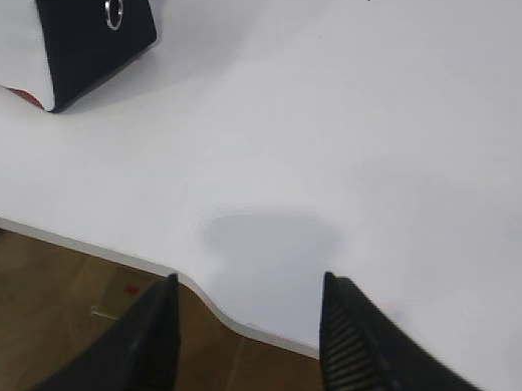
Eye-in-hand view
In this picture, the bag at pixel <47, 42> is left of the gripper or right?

Left.

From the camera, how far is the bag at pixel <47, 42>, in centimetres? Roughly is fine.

Around 36 centimetres.

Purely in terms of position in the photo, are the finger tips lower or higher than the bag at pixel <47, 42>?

Lower.

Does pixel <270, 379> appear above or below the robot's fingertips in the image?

Below.

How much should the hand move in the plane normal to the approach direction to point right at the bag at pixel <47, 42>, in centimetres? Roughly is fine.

14 centimetres left; 3 centimetres up.

